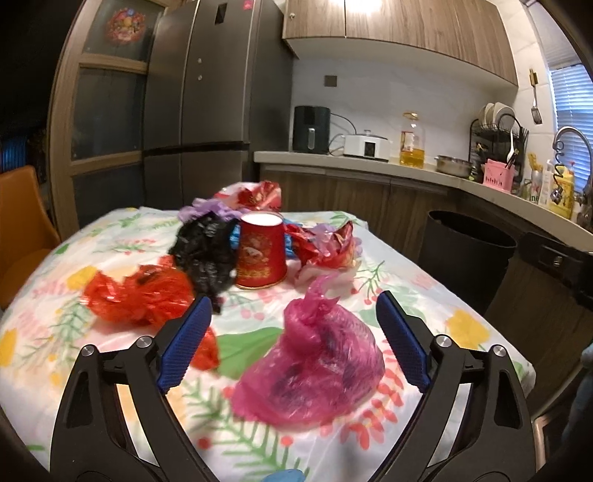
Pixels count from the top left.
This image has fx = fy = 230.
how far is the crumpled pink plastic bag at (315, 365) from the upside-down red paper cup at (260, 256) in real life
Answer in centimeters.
14.7 cm

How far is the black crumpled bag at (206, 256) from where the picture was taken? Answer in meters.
0.241 m

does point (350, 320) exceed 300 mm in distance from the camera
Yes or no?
no

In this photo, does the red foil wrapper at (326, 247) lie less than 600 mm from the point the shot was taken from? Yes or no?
yes

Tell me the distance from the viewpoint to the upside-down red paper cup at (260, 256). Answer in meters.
0.261 m

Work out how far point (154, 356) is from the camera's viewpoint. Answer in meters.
0.062 m

